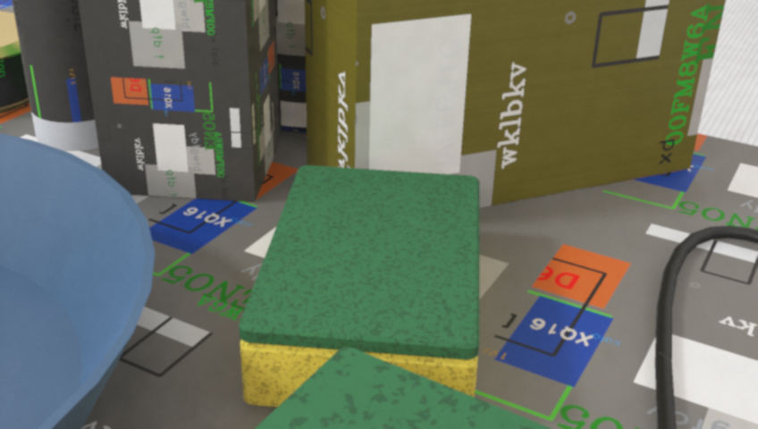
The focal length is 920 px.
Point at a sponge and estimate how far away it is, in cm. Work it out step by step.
Pixel: (366, 280)
Edge pixels: (254, 286), (479, 286)
Size in the image = 479 − 254 = 225 px
Physical size ≈ 7.2 cm
Distance from the camera = focal length × physical size / size in the image = 920 × 7.2 / 225 = 29.4 cm
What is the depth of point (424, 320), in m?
0.280
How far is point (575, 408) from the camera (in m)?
0.293
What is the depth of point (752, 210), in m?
0.411
